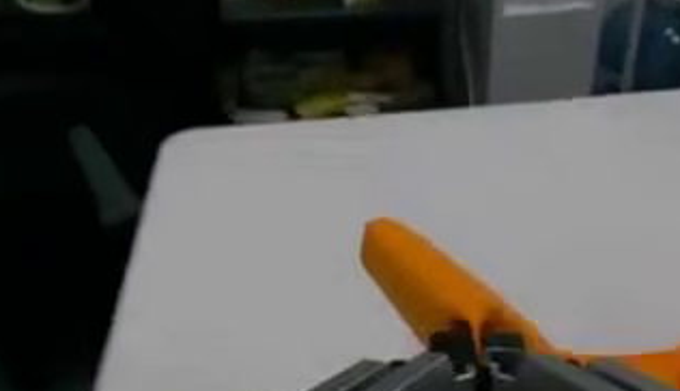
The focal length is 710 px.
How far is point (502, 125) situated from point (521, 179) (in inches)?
3.31

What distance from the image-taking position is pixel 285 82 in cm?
199.2

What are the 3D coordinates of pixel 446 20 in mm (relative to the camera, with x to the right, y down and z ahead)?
(298, -486, 1924)

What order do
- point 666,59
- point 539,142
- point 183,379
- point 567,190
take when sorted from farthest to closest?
1. point 666,59
2. point 539,142
3. point 567,190
4. point 183,379

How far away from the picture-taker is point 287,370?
431 millimetres

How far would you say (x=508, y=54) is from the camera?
1.745 meters

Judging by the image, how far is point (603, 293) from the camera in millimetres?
453

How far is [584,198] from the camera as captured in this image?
536mm

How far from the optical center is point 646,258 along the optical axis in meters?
0.476

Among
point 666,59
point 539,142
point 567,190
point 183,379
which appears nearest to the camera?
point 183,379

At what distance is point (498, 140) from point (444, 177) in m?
0.074

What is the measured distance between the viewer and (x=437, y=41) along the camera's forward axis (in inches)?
79.20

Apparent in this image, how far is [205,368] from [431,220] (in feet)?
0.634

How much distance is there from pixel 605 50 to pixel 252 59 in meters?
1.002

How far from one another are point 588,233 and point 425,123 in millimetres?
199

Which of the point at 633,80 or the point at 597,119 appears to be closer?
the point at 597,119

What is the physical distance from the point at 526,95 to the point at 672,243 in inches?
54.84

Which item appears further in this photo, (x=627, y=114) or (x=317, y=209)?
(x=627, y=114)

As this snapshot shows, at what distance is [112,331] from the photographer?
470 millimetres

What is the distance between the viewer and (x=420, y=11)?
5.640ft

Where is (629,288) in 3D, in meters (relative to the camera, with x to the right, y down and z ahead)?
(0.194, 0.063, 0.455)

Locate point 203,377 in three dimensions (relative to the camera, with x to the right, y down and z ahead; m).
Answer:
(-0.078, 0.106, 0.434)

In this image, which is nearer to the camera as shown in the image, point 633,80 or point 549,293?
point 549,293
